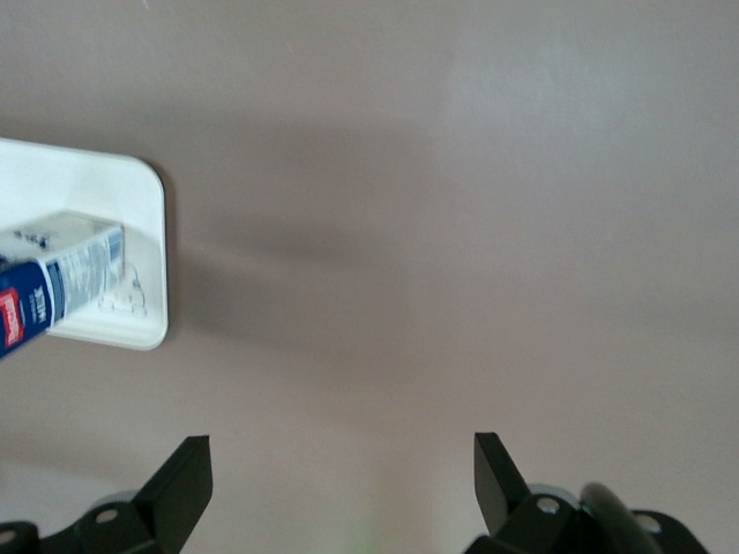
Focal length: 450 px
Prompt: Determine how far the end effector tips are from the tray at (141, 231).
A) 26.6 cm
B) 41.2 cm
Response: B)

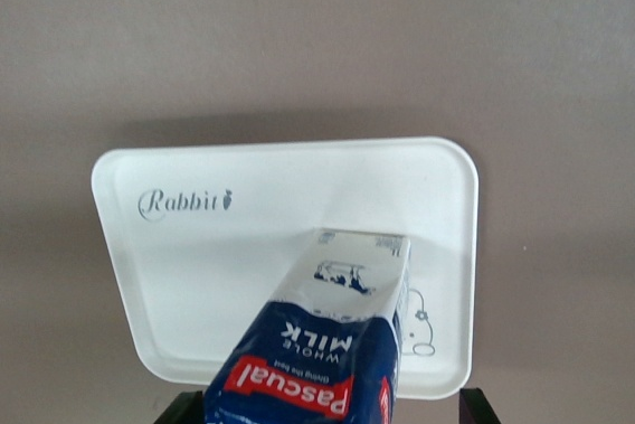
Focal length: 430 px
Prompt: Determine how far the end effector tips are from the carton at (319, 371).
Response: 3.0 cm

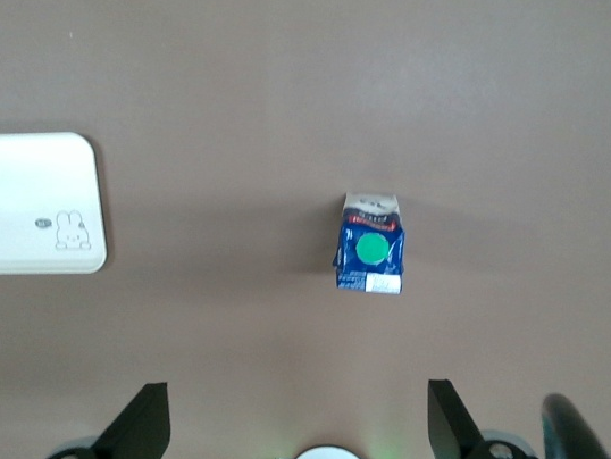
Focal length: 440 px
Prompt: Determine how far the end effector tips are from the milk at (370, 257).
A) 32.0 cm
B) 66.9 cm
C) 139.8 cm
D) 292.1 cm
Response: A)

